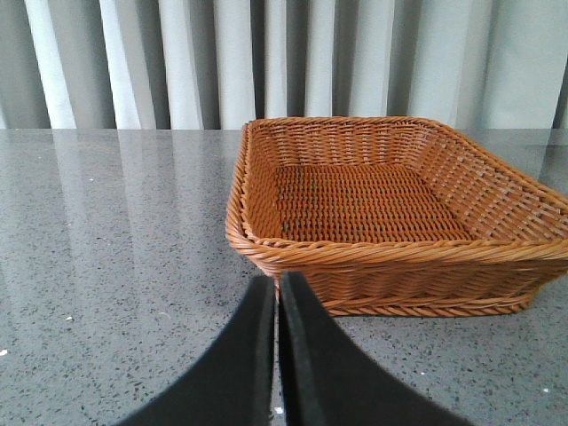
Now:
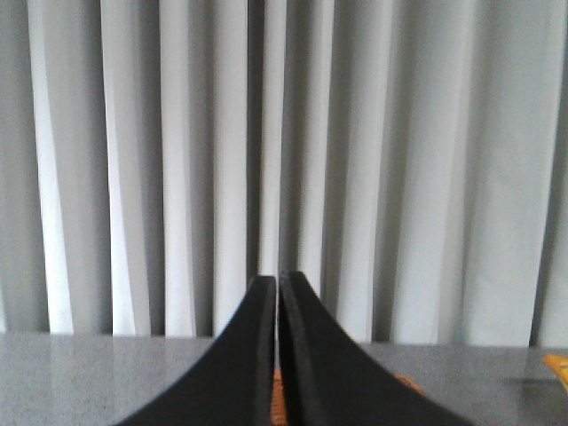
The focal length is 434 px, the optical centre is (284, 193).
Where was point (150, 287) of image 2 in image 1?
[150, 77]
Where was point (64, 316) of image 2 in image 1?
[63, 108]
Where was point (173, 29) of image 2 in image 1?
out of view
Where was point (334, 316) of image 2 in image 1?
[346, 106]
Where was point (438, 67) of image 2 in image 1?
out of view
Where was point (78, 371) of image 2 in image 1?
[83, 148]
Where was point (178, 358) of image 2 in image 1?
[186, 140]
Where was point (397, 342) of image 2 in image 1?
hidden
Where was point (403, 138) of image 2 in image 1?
out of view
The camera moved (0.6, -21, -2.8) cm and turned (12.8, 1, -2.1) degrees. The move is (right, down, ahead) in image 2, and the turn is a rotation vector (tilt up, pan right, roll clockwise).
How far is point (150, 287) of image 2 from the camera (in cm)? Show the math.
Same point in image 1: (150, 77)
Lens distortion: small
Without the rotation = (150, 77) rotated by (-12.8, -1, 2.1) degrees = (149, 171)
Parallax in y = 171 - 287 = -116 px
Pixels from centre = 171 - 193 = -22 px
Depth = (focal length × move down - pixels from centre × move ahead) / parallax = (434 × (-21) - (-22) × (-2.8)) / (-116) = (-9114 - 61.6) / (-116) = -9175.6 / (-116) = 79.1 cm
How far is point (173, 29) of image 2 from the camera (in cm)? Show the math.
Same point in image 1: out of view, so can't triangulate
Estimated depth ≈ 70.3 cm
